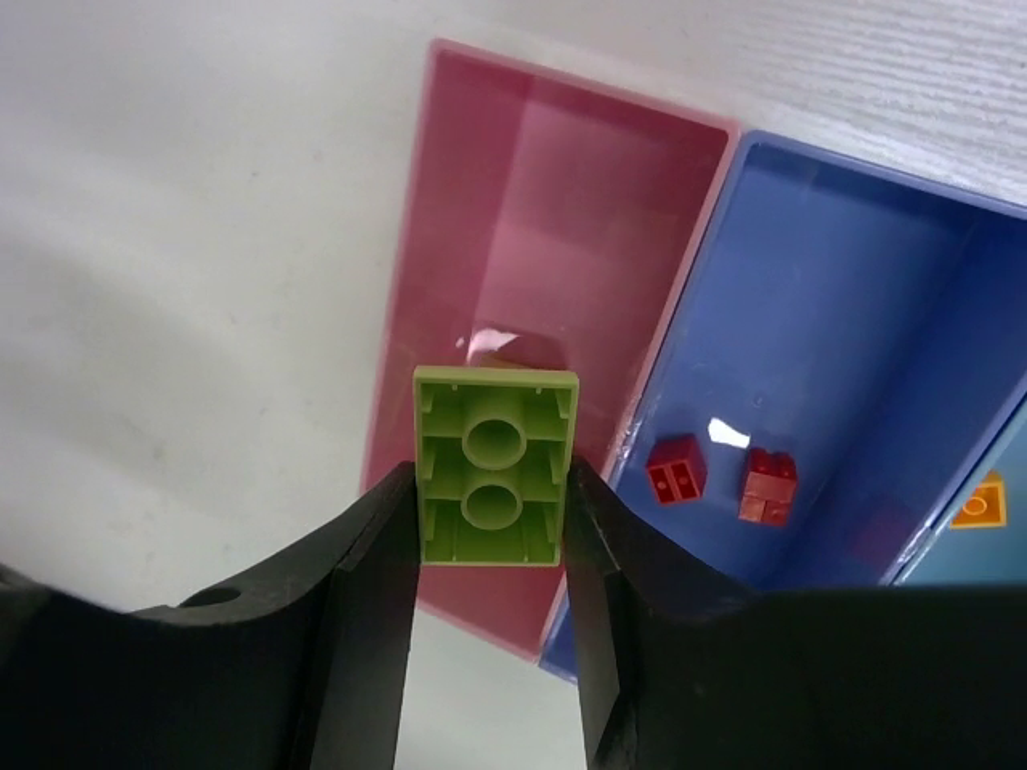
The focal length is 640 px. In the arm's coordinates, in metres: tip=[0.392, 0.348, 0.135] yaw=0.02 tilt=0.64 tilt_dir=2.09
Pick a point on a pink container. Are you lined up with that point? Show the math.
Pink container: pixel (562, 196)
Spot straight below the gripper: (494, 471)
Gap right in the picture: about -0.011 m (measured in the arm's xy plane; from this camera angle, the point appears right of the landing spot)
Gap up in the picture: about 0.059 m
Picture right, in the arm's axes = (cos(yaw), sin(yaw)) = (cos(0.02), sin(0.02)) = (1.000, 0.020)
Picture up, in the arm's axes = (-sin(yaw), cos(yaw)) = (-0.020, 1.000)
Move = gap right * picture right + gap up * picture up = -0.011 * (1.000, 0.020) + 0.059 * (-0.020, 1.000) = (-0.012, 0.059) m
New position = tip + move = (0.392, 0.348) + (-0.012, 0.059) = (0.380, 0.407) m
Distance to move = sqrt((-0.012)^2 + 0.059^2) = 0.060 m
Lined up (within 0.02 m)? 0.060 >= 0.02, so no
